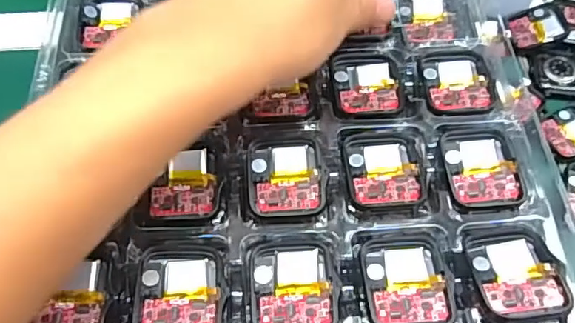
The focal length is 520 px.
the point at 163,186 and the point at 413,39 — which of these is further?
the point at 413,39

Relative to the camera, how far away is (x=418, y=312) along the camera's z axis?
22.2 cm

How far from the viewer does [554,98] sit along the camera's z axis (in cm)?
39.4

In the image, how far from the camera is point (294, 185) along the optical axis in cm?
25.2

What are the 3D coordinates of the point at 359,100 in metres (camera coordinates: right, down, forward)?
(0.038, -0.033, 0.280)

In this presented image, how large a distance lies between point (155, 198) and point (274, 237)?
6.0 centimetres

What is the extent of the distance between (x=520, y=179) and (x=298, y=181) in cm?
10.7

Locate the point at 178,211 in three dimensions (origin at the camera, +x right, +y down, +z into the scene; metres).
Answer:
(-0.052, 0.024, 0.245)

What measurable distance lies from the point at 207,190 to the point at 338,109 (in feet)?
0.27

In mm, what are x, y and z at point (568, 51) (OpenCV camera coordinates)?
(220, -86, 415)

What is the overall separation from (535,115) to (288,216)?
23.5 cm

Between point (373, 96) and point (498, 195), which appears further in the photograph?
point (373, 96)

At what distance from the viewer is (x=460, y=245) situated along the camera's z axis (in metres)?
0.24

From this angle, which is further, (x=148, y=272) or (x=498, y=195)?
(x=498, y=195)

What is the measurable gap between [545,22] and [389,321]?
1.026ft

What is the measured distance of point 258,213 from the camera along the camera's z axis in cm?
24.5

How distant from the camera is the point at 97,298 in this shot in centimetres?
22.0

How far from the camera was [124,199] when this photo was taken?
0.636 feet

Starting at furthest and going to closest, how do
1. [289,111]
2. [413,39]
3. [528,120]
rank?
[528,120]
[413,39]
[289,111]

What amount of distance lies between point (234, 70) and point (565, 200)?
26.4 cm

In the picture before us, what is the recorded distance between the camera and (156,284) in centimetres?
22.3

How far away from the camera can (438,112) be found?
278mm

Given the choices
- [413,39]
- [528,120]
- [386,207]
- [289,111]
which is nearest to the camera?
[386,207]
